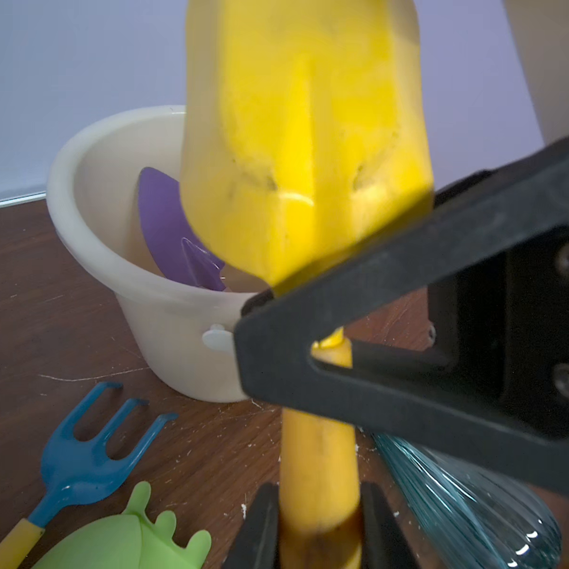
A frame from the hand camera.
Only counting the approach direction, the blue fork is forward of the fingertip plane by 10.8 cm.
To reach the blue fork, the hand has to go left.
